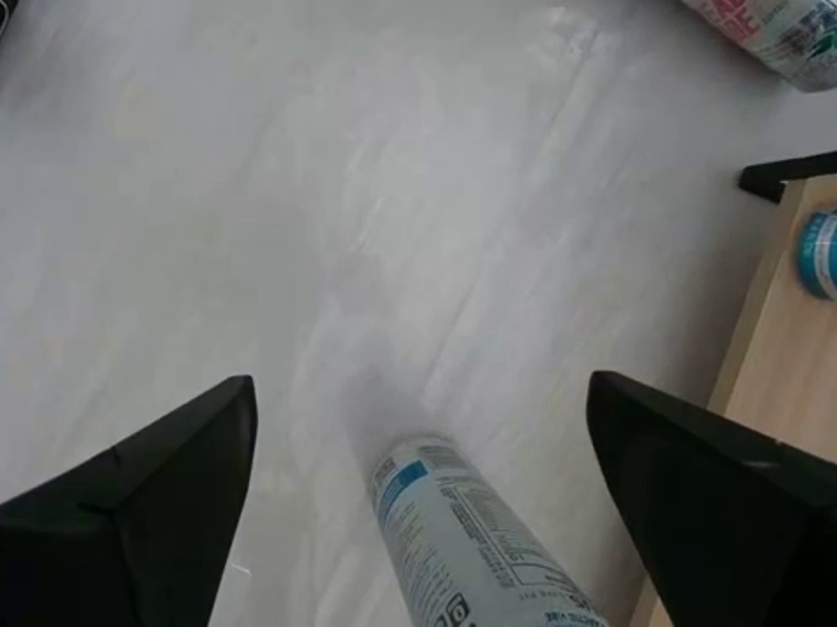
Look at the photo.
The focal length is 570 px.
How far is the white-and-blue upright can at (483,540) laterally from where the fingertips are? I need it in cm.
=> 3.3 cm right
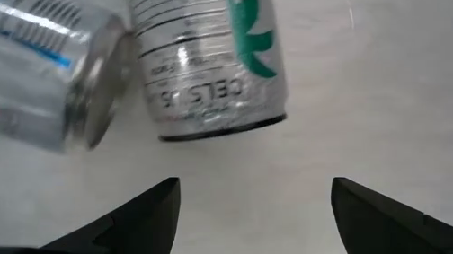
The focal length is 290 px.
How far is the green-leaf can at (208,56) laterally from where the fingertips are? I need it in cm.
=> 1.6 cm left
